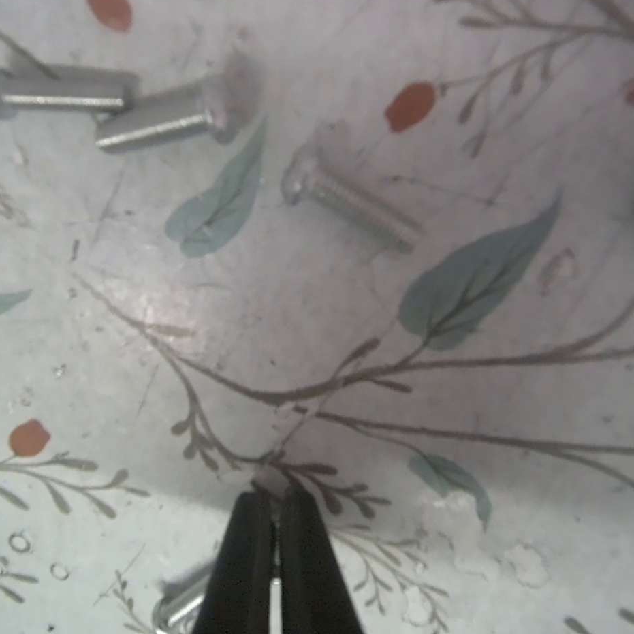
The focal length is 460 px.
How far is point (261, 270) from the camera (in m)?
0.086
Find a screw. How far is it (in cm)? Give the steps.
Pixel: (309, 176)
Edges: (290, 162), (385, 239)
Span in the image = √((385 − 290)² + (239 − 162)²) = 122 px
True span ≈ 2.0 cm
Distance from the camera = focal length × true span / span in the image = 460 × 2.0 / 122 = 7.5 cm
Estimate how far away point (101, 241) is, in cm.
8.8
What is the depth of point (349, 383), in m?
0.091
